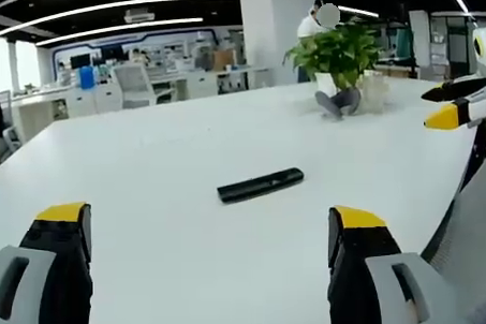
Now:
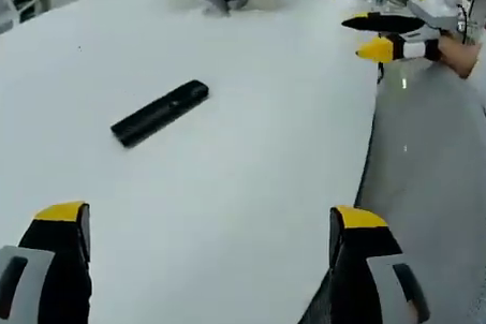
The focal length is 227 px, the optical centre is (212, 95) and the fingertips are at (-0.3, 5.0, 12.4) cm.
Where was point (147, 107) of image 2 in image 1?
[250, 180]
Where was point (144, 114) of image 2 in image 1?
[246, 184]
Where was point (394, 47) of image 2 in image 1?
[458, 111]
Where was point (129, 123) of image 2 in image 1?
[232, 188]
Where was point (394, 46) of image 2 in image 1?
[458, 109]
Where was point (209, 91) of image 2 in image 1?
[304, 177]
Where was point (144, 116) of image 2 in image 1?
[246, 186]
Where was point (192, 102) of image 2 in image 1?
[288, 182]
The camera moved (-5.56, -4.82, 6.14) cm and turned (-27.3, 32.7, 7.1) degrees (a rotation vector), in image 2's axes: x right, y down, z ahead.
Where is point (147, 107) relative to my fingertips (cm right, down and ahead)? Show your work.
Match in image 1: (250, 180)
Lens distortion: too large to triangulate
Estimated depth ≈ 29.8 cm
Right of the camera ≈ -8.9 cm
Down from the camera ≈ 1.5 cm
Offset = (right, down, depth) - fingertips = (-8.9, 1.5, 29.8) - (-0.3, 5.0, 12.4) = (-8.6, -3.5, 17.4) cm
Would closing now pinch that exact spot? no
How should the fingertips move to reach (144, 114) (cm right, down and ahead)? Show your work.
Match in image 1: (246, 184)
Lens distortion: too large to triangulate
Estimated depth ≈ 28.6 cm
Right of the camera ≈ -8.9 cm
Down from the camera ≈ 2.4 cm
Offset = (right, down, depth) - fingertips = (-8.9, 2.4, 28.6) - (-0.3, 5.0, 12.4) = (-8.6, -2.6, 16.2) cm
Would closing now pinch that exact spot? no
